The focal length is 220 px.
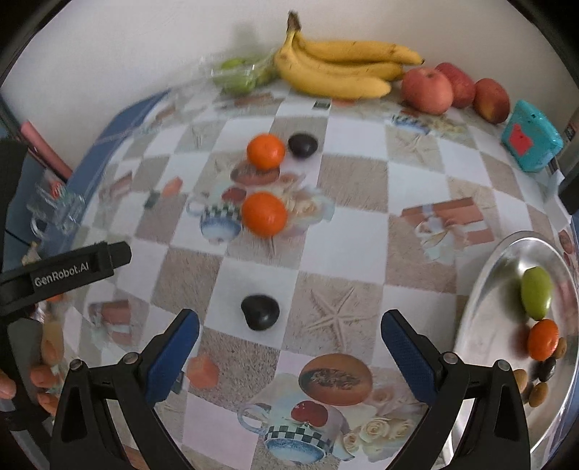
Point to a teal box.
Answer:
(531, 139)

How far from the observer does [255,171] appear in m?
0.216

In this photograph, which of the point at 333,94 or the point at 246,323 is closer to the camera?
the point at 246,323

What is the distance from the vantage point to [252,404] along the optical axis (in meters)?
0.136

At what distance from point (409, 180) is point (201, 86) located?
14.13 inches

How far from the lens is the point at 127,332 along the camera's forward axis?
6.81 inches

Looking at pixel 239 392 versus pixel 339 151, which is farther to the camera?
pixel 339 151

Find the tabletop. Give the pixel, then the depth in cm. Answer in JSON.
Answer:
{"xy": [325, 253], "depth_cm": 17.3}

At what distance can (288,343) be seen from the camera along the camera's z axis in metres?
0.151

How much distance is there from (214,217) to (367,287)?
5.91 inches

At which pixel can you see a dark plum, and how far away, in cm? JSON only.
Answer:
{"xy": [260, 311], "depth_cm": 14.5}

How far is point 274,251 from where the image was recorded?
0.591 ft

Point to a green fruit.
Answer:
[536, 297]

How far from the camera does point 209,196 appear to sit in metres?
0.215

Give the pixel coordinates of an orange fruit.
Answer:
[543,340]

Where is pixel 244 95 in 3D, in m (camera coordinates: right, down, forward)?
(-0.069, -0.243, 0.286)

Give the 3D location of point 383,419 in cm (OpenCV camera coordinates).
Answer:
(7.0, 12.6, 11.7)

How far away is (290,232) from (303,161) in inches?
3.14

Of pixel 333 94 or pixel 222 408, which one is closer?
pixel 222 408

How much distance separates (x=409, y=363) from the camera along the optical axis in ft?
0.242

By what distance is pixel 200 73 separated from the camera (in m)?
0.311

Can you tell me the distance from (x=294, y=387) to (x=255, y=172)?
0.198 m

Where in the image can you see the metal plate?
(481, 325)
